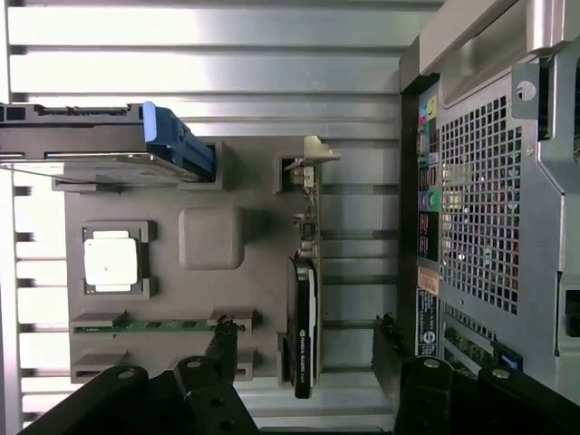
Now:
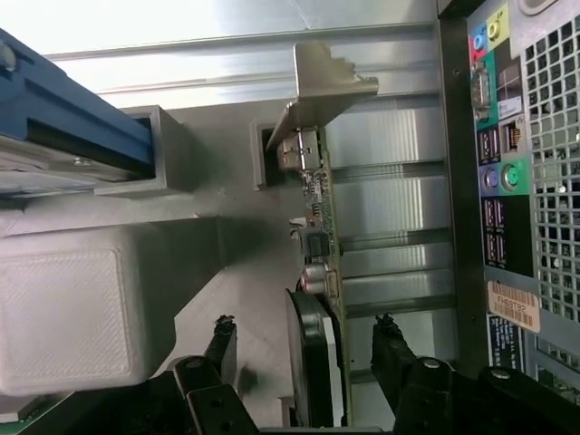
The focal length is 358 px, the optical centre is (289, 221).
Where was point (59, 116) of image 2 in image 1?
[189, 153]
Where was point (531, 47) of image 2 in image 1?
[444, 126]
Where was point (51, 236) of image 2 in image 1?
[207, 210]
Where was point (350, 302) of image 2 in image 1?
[327, 273]
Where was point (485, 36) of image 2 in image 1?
[426, 111]
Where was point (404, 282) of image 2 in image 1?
[366, 263]
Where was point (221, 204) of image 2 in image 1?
[249, 201]
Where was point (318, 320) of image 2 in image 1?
[306, 272]
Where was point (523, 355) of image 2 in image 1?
[438, 317]
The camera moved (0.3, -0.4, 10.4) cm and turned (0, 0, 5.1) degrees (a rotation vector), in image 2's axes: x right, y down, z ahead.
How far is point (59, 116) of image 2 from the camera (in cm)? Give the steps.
Same point in image 1: (189, 153)
Lens distortion: small
With the camera's turn undone = (189, 153) rotated by (0, 0, -5.1) degrees = (183, 162)
Parallax in x = 183 - 59 = 124 px
Pixels from centre = 183 - 289 = -106 px
Depth = (focal length * move right - pixels from centre * move ahead) / parallax = (358 * 0.3 - (-106) * 10.4) / 124 = (107.4 - (-1102.4)) / 124 = 1209.8 / 124 = 9.8 cm
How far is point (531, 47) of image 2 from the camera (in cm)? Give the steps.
Same point in image 1: (444, 126)
Lens distortion: small
With the camera's turn undone = (444, 126) rotated by (0, 0, -5.1) degrees = (435, 113)
Parallax in x = 435 - 531 = -96 px
Pixels from centre = 435 - 289 = 146 px
Depth = (focal length * move right - pixels from centre * move ahead) / parallax = (358 * 0.3 - 146 * 10.4) / (-96) = (107.4 - 1518.4) / (-96) = -1411 / (-96) = 14.7 cm
